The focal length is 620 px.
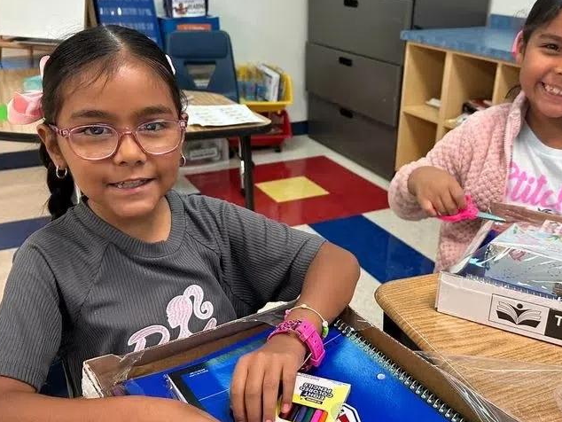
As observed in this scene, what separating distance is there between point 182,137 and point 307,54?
3167 millimetres

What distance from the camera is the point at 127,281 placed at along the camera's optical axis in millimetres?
861

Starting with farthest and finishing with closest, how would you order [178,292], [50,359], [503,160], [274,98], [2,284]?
[274,98] → [2,284] → [503,160] → [178,292] → [50,359]

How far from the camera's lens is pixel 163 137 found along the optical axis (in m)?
0.84

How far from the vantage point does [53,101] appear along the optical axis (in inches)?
32.8

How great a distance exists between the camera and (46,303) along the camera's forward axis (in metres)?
0.77

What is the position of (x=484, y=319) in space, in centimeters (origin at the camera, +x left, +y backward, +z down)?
(-28, -85, 15)

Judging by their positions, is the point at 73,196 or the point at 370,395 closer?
the point at 370,395

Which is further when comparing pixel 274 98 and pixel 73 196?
pixel 274 98

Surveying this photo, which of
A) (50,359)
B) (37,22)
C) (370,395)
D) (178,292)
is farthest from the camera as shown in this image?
(37,22)

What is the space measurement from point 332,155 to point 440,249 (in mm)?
2594

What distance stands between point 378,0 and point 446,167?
6.99 ft

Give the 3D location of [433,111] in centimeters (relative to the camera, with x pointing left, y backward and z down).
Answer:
(-75, -303, -49)

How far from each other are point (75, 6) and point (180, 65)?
560 millimetres

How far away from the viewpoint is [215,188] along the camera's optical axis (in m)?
3.19

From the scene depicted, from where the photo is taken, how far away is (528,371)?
751mm

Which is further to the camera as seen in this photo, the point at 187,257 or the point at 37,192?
the point at 37,192

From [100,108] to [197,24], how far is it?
271 cm

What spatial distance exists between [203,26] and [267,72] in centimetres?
47

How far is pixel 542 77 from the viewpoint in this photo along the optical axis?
113 centimetres

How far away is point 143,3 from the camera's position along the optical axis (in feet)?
10.5

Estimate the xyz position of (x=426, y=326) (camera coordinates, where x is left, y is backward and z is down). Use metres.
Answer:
(-0.20, -0.85, 0.16)

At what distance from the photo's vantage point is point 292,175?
11.2 ft
